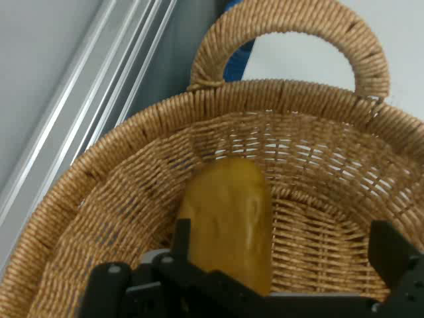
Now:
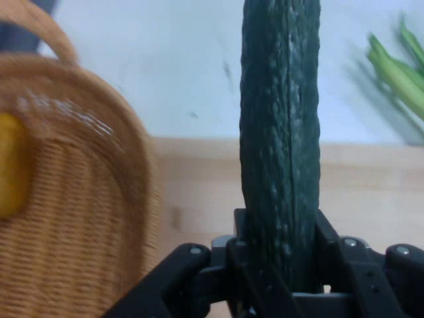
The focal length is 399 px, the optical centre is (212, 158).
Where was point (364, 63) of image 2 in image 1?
out of view
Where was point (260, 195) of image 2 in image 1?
out of view
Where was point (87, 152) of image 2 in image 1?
[338, 218]
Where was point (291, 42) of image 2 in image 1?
out of view
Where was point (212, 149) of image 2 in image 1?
out of view
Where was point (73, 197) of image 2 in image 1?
[326, 286]
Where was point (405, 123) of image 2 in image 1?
out of view
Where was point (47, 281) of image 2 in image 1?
out of view
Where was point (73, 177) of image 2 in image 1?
[321, 256]
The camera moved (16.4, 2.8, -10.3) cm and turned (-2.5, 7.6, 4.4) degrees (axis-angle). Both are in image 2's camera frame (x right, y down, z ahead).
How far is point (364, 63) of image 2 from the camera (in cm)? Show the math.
Same point in image 1: out of view, so can't triangulate
Estimated depth ≈ 41.3 cm
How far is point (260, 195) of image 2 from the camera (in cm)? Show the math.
Same point in image 1: out of view, so can't triangulate
Estimated depth ≈ 14.4 cm
